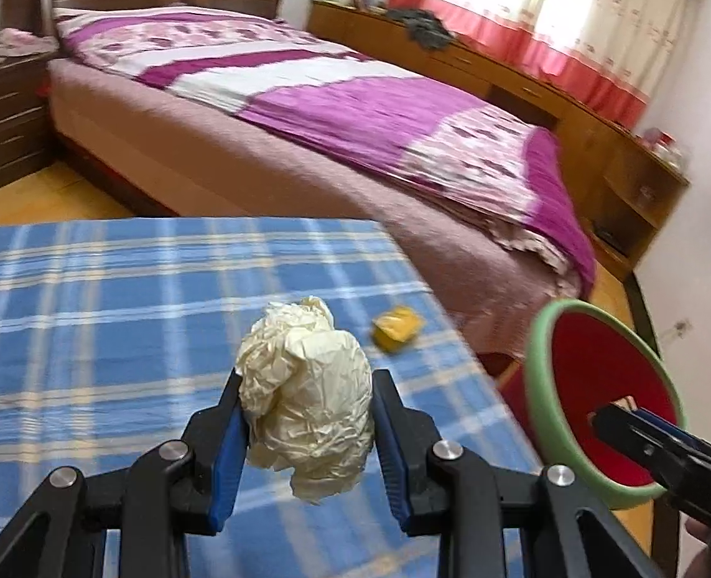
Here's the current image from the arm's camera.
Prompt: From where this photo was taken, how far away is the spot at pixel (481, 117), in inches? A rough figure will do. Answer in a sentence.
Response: Its depth is about 57 inches.

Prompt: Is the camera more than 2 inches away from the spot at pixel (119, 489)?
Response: Yes

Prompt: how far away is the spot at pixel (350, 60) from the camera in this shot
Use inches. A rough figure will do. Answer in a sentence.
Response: It's roughly 69 inches from the lens.

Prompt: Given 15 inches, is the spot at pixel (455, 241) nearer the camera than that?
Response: No

